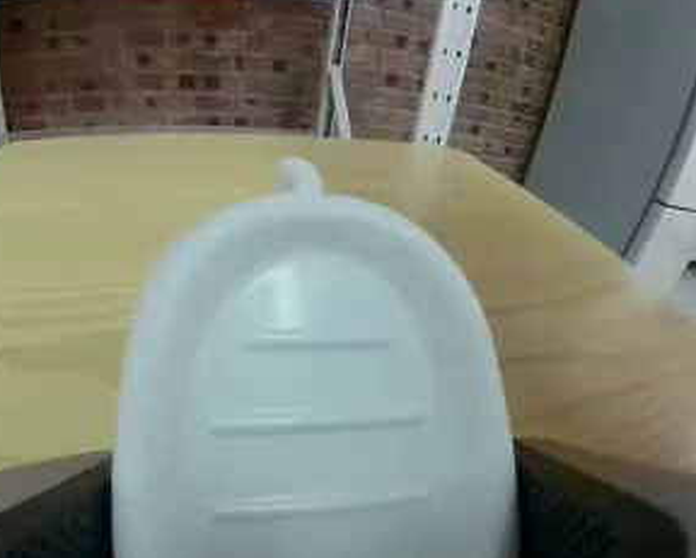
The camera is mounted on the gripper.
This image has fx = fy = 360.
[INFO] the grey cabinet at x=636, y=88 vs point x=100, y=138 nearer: Point x=100, y=138
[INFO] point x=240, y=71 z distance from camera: 89.8 centimeters
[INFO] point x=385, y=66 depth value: 101.4 centimeters
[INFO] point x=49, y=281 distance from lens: 16.0 centimeters
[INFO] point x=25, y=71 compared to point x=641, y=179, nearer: Point x=25, y=71
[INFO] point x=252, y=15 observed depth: 82.0 centimeters
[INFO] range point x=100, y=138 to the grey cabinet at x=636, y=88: 132.5 centimeters
